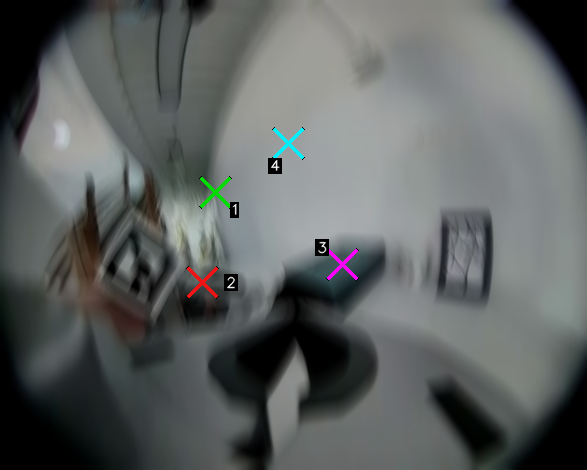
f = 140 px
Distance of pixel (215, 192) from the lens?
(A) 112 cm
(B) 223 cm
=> B
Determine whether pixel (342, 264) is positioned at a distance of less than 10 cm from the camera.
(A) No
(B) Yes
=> A
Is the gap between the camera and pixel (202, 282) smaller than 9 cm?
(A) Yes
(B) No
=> B
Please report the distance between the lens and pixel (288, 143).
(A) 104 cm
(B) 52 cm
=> B
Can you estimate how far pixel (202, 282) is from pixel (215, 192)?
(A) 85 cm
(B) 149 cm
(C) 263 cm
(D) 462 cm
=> C
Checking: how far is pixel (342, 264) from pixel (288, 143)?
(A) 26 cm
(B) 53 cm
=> B
